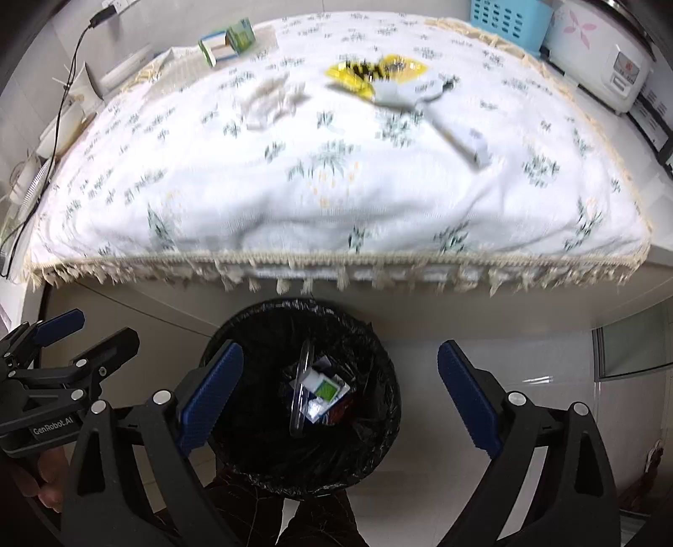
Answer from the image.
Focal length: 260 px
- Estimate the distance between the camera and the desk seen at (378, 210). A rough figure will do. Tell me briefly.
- Around 14cm.
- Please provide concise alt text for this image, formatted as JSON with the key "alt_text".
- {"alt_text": "Black gripper jaws with blue pads in front of a table with a white floral cloth, with litter on top and a lined waste bin below."}
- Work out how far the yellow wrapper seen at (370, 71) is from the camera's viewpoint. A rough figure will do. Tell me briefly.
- Maybe 17cm.
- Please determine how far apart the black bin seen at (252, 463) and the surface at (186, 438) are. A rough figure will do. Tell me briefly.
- 33cm or so.
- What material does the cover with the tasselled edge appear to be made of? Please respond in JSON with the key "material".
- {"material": "fabric"}
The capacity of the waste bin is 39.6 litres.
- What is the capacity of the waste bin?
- 39.6 litres
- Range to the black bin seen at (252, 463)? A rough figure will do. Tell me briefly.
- About 28cm.
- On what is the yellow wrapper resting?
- On the floral tablecloth
